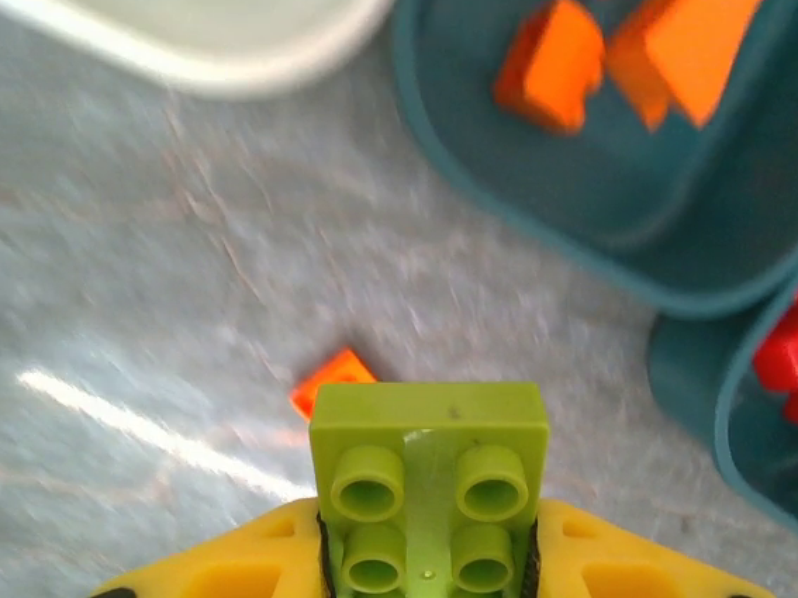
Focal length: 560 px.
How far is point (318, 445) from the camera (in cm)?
7.5
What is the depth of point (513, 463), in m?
0.07
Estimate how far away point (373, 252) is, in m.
0.23
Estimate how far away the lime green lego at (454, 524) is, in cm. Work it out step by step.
Physical size ≈ 3.0 cm
Edges: (325, 524), (532, 524)
Apparent size = 532 - 325 = 207 px
Distance = focal length * physical size / apparent size = 560 * 3.0 / 207 = 8.1 cm
